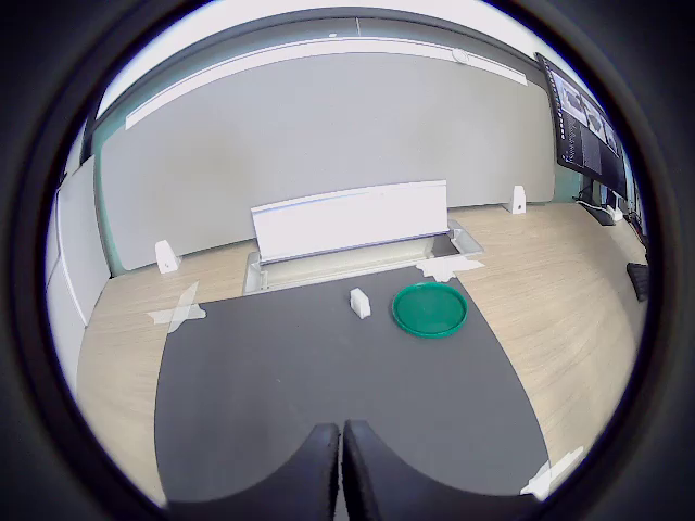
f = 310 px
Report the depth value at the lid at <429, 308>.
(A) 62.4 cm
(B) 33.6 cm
B

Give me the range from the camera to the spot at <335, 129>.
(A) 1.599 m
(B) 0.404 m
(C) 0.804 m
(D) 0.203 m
B

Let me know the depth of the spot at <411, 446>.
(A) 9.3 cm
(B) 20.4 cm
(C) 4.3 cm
B

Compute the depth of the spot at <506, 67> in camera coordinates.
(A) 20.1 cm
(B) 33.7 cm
B

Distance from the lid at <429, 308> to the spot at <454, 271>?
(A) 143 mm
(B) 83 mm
B

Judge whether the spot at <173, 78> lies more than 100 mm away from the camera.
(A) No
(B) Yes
B

